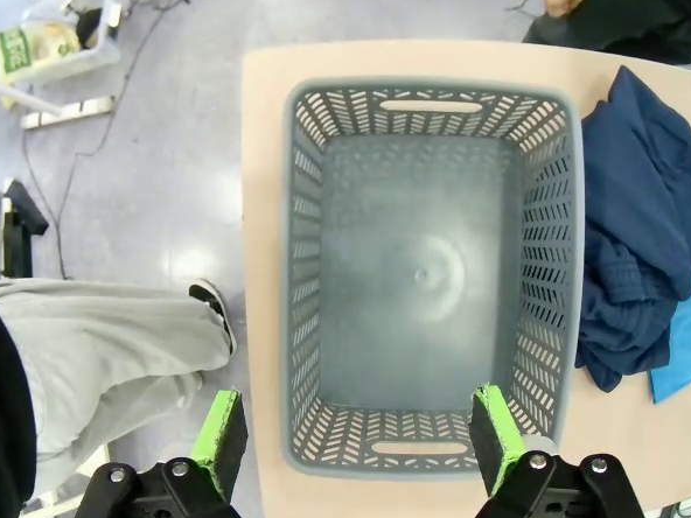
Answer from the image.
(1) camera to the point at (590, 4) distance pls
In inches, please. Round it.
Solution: approx. 20 inches
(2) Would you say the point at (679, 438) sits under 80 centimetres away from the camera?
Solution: yes
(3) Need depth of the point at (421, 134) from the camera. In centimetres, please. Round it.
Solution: approx. 40 centimetres
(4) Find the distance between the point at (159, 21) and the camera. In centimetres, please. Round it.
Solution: approx. 130 centimetres
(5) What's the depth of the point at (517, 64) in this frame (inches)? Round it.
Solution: approx. 15 inches
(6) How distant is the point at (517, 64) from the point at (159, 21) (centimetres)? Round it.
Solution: approx. 144 centimetres
